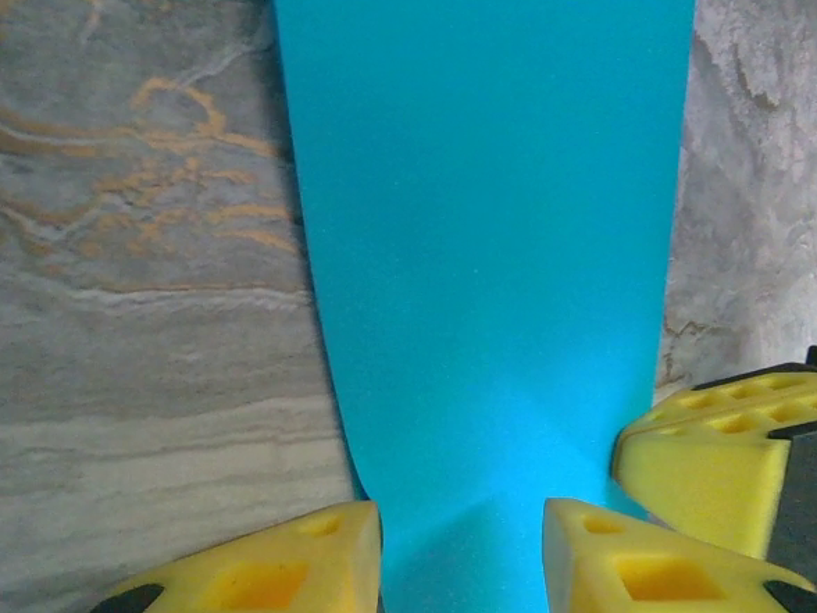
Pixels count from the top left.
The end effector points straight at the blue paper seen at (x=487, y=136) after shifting 0.004 meters right and 0.060 meters up.
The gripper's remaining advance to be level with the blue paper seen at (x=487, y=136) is 0.029 meters.
